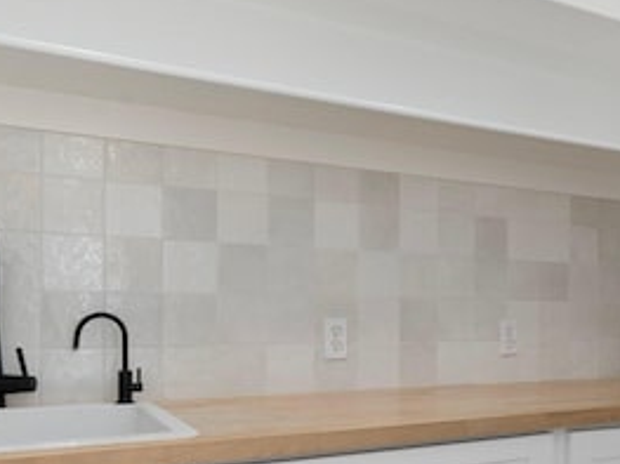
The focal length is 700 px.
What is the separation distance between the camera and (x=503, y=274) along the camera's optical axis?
2214 mm

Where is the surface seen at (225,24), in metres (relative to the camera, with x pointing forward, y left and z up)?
(1.92, 0.20, 0.51)

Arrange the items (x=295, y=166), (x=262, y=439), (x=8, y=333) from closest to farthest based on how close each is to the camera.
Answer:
(x=262, y=439) → (x=8, y=333) → (x=295, y=166)

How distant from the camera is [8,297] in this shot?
5.61 ft

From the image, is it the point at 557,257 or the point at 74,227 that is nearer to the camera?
the point at 74,227

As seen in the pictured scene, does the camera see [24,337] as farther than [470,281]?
No

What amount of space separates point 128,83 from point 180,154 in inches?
9.7

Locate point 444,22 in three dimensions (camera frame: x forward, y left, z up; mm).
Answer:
(2057, -394, 588)

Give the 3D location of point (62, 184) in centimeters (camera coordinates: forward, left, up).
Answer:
(179, 57, 10)

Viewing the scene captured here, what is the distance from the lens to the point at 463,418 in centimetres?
138

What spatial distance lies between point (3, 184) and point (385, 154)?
987mm

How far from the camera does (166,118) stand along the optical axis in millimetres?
1896

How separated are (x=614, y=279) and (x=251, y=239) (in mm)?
1335

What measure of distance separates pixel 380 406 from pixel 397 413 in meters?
0.15

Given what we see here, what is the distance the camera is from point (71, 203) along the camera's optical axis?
5.88 feet

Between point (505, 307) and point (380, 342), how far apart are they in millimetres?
470

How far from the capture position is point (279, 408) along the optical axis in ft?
5.29

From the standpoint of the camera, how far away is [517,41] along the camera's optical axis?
2142mm

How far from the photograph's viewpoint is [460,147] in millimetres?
2139

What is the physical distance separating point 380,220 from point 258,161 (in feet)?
1.27

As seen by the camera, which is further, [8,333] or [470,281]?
[470,281]

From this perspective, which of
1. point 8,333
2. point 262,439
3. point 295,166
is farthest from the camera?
point 295,166

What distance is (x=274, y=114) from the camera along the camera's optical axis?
6.27 ft
